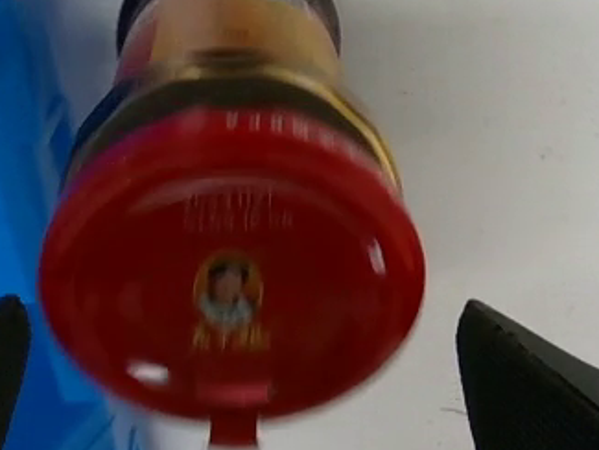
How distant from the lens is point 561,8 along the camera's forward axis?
23.8cm

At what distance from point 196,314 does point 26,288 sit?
0.592 ft

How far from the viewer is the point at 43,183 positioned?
0.195 meters

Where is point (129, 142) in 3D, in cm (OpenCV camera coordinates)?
(-2.7, -1.3, 11.3)

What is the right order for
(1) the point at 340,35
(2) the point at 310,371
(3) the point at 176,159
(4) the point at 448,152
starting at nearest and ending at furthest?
(3) the point at 176,159 < (2) the point at 310,371 < (1) the point at 340,35 < (4) the point at 448,152

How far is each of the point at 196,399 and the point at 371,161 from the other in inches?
2.11

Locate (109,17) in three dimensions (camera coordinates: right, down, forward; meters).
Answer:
(-0.060, -0.065, 0.225)

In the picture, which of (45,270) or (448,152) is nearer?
(45,270)

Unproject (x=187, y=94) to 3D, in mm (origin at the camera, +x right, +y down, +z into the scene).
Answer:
(-19, -21, 119)

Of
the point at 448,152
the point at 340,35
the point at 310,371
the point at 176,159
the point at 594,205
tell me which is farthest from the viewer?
the point at 594,205

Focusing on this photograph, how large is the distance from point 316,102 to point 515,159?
0.167 m

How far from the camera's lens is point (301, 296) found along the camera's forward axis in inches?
4.80

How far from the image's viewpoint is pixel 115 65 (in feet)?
0.769

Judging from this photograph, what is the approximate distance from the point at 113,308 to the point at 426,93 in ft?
0.530

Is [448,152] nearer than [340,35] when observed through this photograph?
No

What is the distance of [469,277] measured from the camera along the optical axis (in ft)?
0.989

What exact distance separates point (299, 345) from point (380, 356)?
0.016 meters

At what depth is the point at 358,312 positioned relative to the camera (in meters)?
0.125

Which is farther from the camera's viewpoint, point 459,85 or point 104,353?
point 459,85

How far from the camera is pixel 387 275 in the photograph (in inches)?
4.79

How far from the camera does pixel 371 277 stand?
121 millimetres

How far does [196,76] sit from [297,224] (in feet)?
0.104

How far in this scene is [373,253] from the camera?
0.390ft
